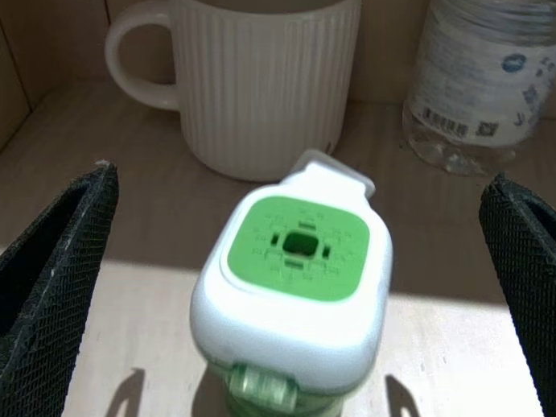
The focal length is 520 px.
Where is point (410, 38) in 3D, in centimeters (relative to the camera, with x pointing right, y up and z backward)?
(7.4, 9.5, -29.7)

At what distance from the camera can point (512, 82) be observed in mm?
244

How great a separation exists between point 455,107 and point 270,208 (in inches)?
6.04

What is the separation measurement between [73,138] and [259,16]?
13.7 cm

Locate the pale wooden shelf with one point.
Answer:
(8, 229)

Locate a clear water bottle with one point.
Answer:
[508,43]

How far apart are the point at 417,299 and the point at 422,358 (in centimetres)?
2.8

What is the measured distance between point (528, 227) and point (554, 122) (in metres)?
0.263

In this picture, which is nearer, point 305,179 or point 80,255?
point 80,255

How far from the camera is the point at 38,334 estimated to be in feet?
0.261

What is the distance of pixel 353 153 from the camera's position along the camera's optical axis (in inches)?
11.64

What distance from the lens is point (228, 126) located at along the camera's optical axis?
0.260m

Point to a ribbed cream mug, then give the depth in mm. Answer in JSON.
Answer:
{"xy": [262, 60], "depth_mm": 233}

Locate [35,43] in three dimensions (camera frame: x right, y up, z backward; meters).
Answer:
(-0.144, 0.098, -0.308)

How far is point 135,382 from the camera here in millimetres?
195

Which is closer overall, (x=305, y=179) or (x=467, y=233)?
(x=305, y=179)

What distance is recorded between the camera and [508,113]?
257 mm

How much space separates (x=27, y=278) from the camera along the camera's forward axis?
0.091 metres

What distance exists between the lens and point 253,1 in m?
0.276

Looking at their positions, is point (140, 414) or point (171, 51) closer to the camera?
point (140, 414)
